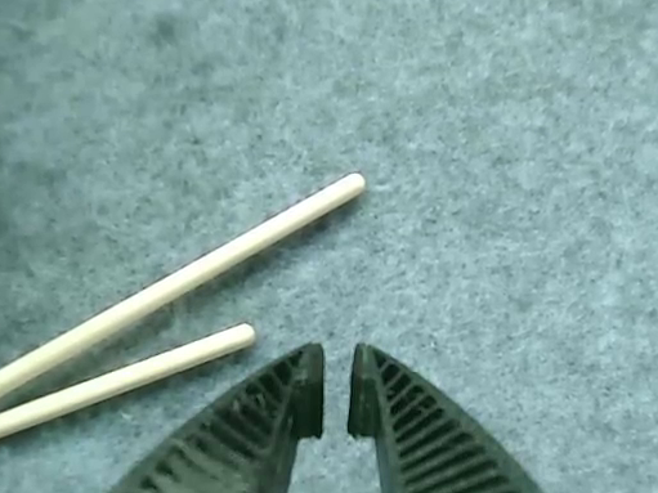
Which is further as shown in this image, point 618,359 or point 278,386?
point 618,359

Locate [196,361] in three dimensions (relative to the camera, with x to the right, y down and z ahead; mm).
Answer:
(-46, 40, 206)

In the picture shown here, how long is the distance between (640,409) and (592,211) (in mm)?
76

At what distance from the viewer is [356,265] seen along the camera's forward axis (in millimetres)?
221

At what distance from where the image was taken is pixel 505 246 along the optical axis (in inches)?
8.79

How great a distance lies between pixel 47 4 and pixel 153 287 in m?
0.124

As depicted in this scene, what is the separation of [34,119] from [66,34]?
0.119 ft

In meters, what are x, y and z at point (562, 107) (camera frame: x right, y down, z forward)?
(0.093, -0.055, 0.232)

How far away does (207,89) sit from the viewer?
231 mm

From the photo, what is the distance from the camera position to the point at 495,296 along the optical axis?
0.220 metres

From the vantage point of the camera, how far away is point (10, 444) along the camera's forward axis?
218mm

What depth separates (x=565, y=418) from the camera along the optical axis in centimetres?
21.4

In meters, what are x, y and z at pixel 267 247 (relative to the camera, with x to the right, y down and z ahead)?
(-0.023, 0.000, 0.220)

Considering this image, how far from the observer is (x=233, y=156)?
227 mm

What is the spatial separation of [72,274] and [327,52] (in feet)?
0.425

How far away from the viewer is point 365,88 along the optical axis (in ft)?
0.760

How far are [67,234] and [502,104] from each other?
17.5 cm

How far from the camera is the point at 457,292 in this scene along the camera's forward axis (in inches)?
8.68

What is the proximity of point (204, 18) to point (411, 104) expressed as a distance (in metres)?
0.089

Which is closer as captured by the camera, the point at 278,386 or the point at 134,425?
the point at 278,386
